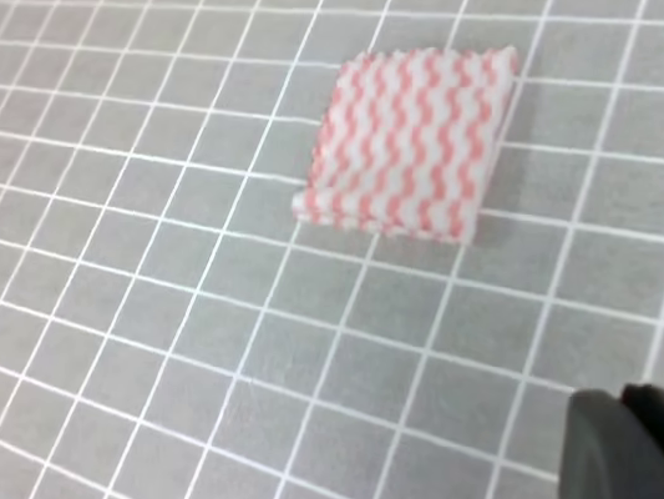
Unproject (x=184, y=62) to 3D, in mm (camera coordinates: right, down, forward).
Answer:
(-95, -120, 496)

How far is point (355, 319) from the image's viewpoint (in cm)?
37.5

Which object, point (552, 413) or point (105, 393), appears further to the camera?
point (105, 393)

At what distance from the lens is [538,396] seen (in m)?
0.330

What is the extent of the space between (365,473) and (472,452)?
5.0 cm

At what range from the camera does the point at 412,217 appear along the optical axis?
0.384 m

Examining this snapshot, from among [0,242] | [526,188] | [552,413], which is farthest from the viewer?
[0,242]

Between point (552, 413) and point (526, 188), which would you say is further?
point (526, 188)

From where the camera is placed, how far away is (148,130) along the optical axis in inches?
19.00

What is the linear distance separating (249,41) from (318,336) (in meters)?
0.206

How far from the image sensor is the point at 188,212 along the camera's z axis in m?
0.442

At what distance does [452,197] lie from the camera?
1.248 ft

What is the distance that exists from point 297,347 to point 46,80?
296mm

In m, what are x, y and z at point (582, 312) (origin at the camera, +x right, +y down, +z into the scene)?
(0.111, 0.028, 0.338)

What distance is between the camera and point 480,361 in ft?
1.131

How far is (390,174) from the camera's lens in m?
0.400

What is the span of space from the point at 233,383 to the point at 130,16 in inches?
11.36

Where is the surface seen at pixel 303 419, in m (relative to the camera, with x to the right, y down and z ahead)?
(-0.014, 0.082, 0.363)

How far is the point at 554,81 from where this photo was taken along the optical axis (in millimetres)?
391

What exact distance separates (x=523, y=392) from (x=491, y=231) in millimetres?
81

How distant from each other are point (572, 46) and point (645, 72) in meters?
0.039

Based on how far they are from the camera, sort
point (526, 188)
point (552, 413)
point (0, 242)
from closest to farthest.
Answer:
point (552, 413) < point (526, 188) < point (0, 242)

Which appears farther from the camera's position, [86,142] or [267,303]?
[86,142]
